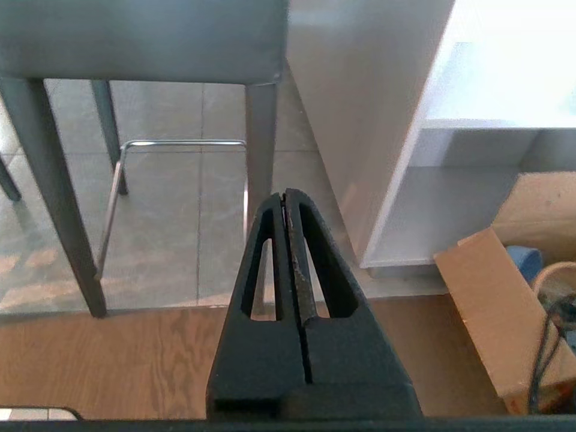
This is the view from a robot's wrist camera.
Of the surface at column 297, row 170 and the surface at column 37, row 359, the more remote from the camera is the surface at column 297, row 170.
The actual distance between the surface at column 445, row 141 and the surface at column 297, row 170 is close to 434 millimeters.
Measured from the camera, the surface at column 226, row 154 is 1269 millimeters away.
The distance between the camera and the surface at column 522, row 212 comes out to 770 millimeters.
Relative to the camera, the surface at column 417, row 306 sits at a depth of 903 millimeters.
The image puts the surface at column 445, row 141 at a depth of 1055 millimeters.
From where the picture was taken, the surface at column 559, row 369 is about 584 millimeters away.
